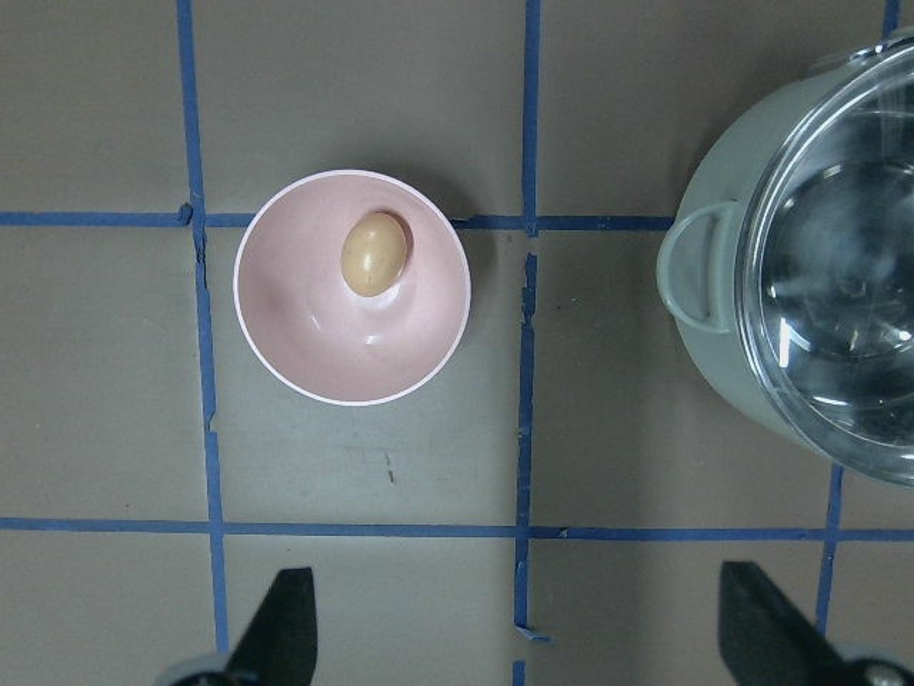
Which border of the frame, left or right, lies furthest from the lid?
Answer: left
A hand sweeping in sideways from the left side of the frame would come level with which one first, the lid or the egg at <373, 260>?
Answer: the egg
